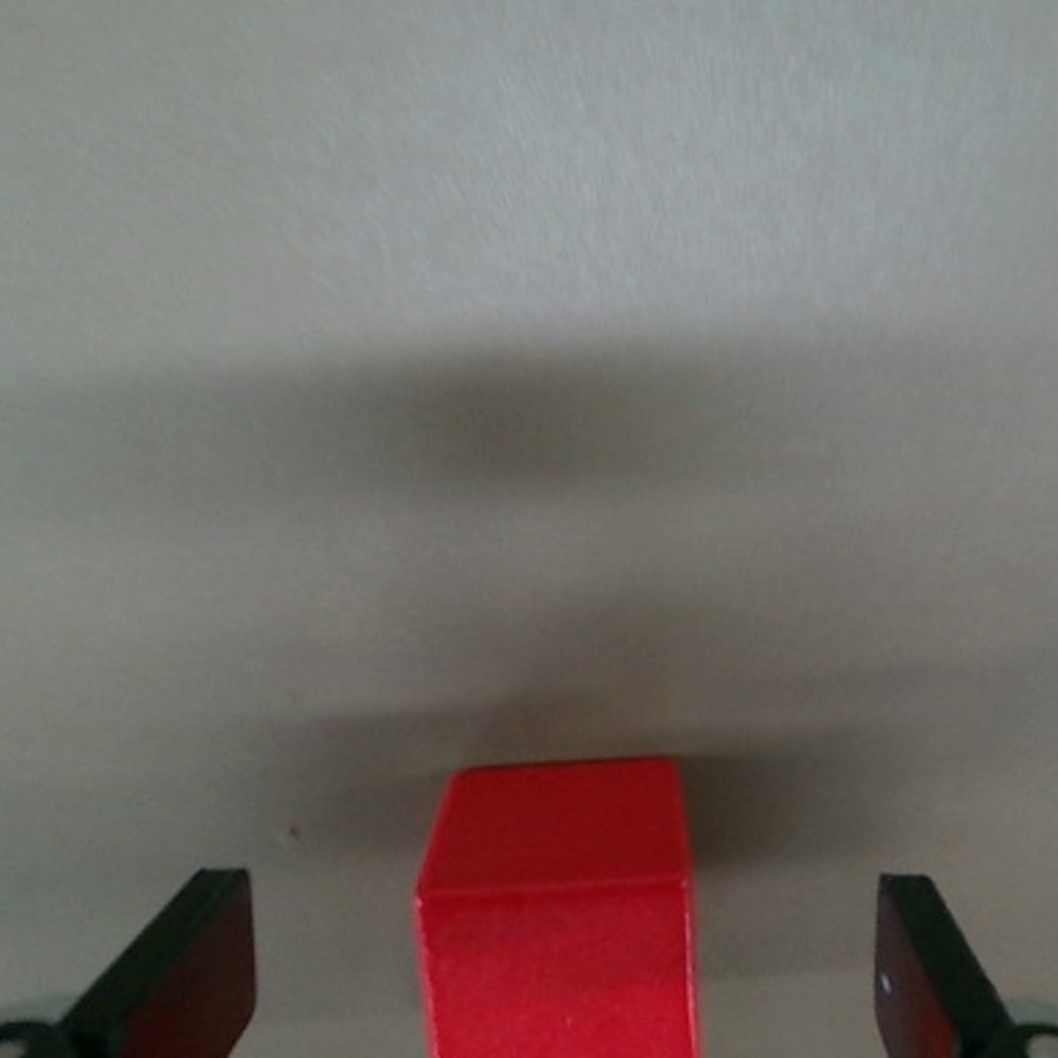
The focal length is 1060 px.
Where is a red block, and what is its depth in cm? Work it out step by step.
Pixel: (564, 982)
Edges: (419, 951), (694, 936)
Size in pixels = √((694 − 419)² + (951 − 936)²) = 275 px
True size ≈ 4.9 cm
Distance from the camera = focal length × true size ÷ size in pixels = 1060 × 4.9 ÷ 275 = 18.9 cm
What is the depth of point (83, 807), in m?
0.227
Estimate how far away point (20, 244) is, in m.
0.200
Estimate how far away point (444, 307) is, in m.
0.205
